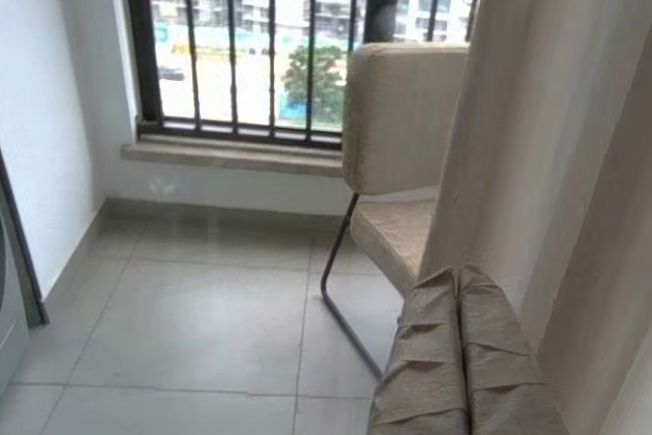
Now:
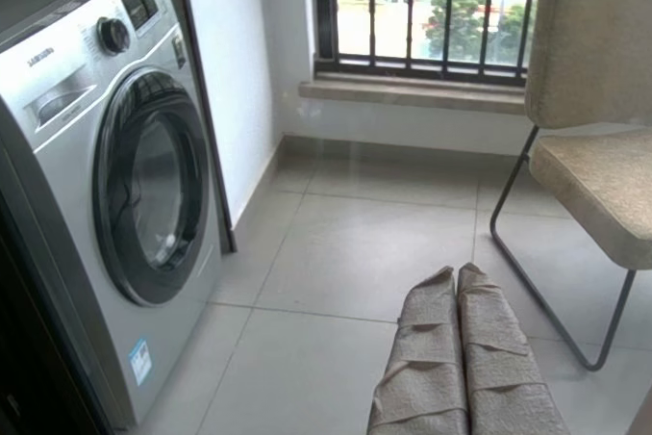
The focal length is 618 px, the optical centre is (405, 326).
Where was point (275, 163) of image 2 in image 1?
[96, 228]
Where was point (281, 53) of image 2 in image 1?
[97, 115]
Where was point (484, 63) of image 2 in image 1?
[310, 129]
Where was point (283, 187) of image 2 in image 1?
[105, 252]
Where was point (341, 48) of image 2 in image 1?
[165, 111]
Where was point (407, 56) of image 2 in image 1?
[233, 120]
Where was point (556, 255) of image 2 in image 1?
[386, 314]
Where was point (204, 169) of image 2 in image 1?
out of view
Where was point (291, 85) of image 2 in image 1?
[112, 147]
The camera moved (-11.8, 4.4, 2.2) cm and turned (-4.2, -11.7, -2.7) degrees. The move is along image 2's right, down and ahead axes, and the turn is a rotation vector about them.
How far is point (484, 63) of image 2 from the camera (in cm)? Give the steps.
Same point in image 1: (310, 129)
Lens distortion: small
Corrected for the turn = (310, 129) rotated by (4.2, 11.7, 2.7) degrees = (447, 78)
Parallax in x = 447 - 484 = -37 px
Pixels from centre = 447 - 405 = 42 px
Depth = (focal length * move right - pixels from centre * move ahead) / parallax = (618 * (-11.8) - 42 * 2.2) / (-37) = (-7292.4 - 92.4) / (-37) = -7384.8 / (-37) = 199.6 cm
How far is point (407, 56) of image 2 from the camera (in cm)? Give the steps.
Same point in image 1: (233, 120)
Lens distortion: small
Corrected for the turn = (233, 120) rotated by (4.2, 11.7, 2.7) degrees = (371, 71)
Parallax in x = 371 - 407 = -36 px
Pixels from centre = 371 - 405 = -34 px
Depth = (focal length * move right - pixels from centre * move ahead) / parallax = (618 * (-11.8) - (-34) * 2.2) / (-36) = (-7292.4 - (-74.8)) / (-36) = -7217.6 / (-36) = 200.5 cm
